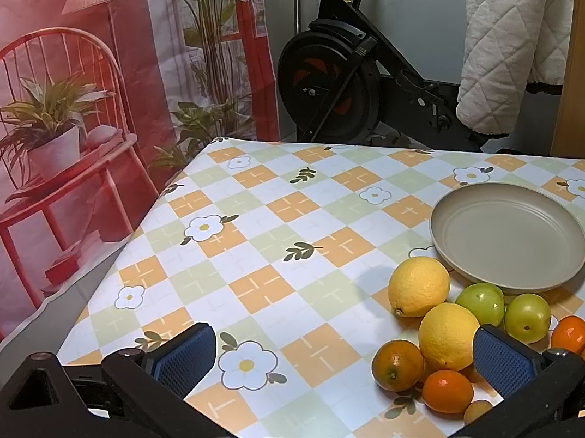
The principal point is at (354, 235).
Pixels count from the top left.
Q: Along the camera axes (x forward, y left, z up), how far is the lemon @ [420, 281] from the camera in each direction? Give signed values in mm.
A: 369, -71, -46
